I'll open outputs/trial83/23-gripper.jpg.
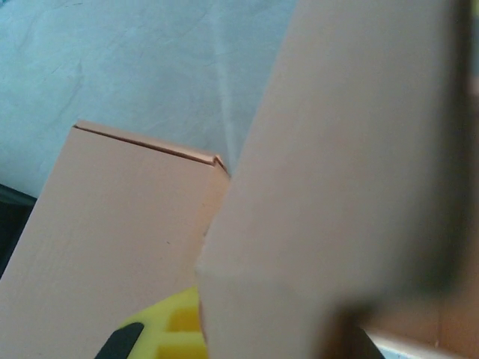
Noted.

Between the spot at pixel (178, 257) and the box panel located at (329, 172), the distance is 3.6 inches.
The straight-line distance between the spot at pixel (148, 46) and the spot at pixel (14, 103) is 5.1 inches.
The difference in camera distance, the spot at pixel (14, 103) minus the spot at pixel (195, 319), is 7.3 inches.
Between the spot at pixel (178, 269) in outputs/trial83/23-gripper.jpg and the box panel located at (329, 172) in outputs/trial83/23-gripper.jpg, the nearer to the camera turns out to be the box panel located at (329, 172) in outputs/trial83/23-gripper.jpg.
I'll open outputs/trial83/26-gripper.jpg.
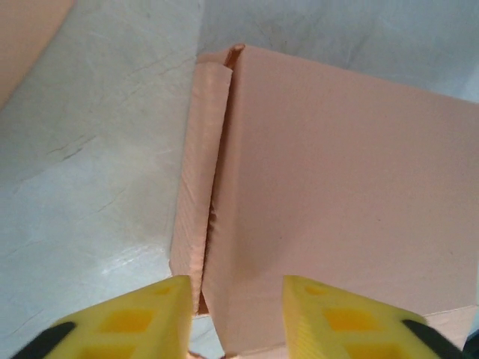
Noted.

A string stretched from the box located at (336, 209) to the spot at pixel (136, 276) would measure 4.2 inches.
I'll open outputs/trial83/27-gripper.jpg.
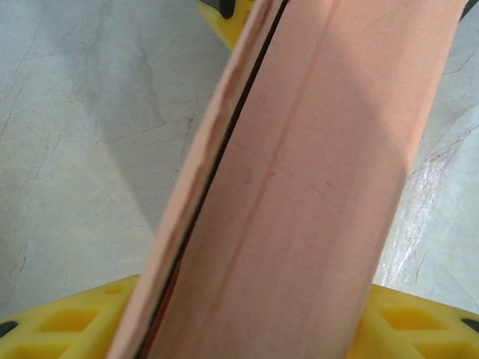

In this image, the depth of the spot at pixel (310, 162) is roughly 2.7 inches.
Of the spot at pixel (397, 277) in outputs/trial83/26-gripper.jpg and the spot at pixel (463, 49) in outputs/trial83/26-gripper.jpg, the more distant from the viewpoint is the spot at pixel (463, 49) in outputs/trial83/26-gripper.jpg.
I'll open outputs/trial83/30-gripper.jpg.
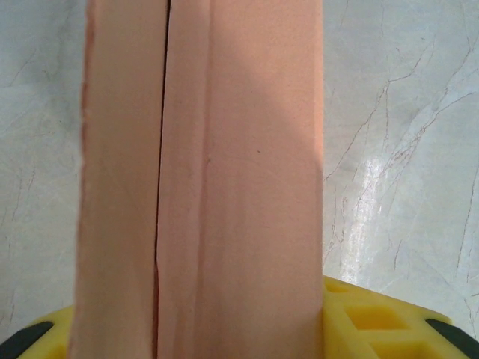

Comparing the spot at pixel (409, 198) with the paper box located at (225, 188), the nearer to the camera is the paper box located at (225, 188).
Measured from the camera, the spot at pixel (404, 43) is 7.6 inches away.
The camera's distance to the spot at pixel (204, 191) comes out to 2.6 inches.
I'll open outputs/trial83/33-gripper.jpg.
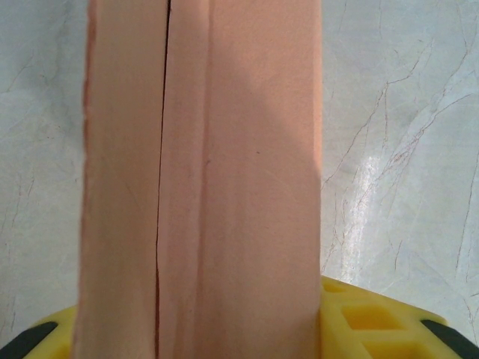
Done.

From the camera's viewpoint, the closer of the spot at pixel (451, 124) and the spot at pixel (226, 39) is the spot at pixel (226, 39).
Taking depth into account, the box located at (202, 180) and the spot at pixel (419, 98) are 7.3 inches apart.
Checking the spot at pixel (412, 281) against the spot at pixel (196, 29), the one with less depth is the spot at pixel (196, 29).
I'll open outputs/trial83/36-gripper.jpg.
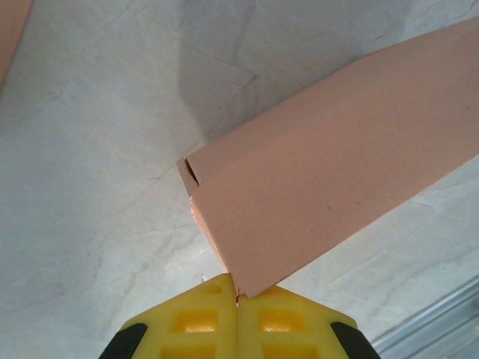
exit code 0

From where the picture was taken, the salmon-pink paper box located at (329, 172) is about 3.6 inches away.
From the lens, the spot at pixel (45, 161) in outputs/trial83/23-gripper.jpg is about 9.4 inches away.
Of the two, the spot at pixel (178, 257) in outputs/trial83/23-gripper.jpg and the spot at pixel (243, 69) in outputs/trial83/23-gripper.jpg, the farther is the spot at pixel (243, 69) in outputs/trial83/23-gripper.jpg.
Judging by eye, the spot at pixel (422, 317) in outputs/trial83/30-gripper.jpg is 2.5 inches from the camera.
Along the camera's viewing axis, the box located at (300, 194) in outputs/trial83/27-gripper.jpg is 2.6 inches out.
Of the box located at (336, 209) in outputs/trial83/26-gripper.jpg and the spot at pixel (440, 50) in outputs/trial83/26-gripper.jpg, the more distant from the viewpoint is the spot at pixel (440, 50) in outputs/trial83/26-gripper.jpg.
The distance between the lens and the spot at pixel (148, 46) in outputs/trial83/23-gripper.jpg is 9.9 inches.
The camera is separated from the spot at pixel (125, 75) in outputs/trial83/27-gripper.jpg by 7.1 inches.
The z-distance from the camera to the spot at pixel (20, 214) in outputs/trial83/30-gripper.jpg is 6.4 inches.
